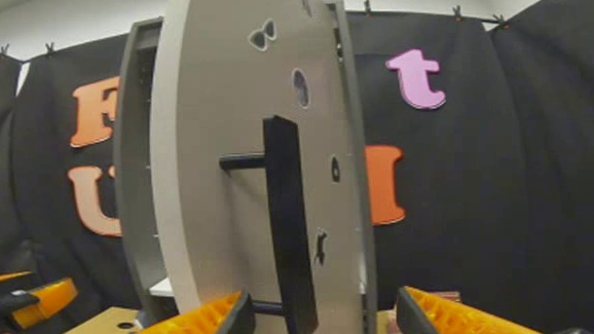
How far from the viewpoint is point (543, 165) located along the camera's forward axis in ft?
2.857

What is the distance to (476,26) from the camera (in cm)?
103.1

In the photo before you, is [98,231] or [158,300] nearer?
[158,300]

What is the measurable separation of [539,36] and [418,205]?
82.0 cm

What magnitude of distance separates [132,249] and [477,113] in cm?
111.2

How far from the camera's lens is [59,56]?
3.399 feet

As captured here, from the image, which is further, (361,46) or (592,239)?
(361,46)

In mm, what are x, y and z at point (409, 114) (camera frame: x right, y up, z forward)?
(374, 200, 1032)

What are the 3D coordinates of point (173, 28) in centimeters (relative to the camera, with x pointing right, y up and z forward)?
(-6.0, 7.5, 13.6)

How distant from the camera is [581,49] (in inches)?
25.99

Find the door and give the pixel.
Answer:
(243,202)

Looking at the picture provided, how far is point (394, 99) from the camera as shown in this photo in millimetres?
1041

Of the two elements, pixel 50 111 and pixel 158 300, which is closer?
pixel 158 300

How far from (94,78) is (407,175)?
1.221 m

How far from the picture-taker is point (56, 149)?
1005 millimetres

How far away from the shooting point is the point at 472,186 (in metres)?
0.988

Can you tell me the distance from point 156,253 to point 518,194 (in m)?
1.130

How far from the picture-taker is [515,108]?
99.2 centimetres
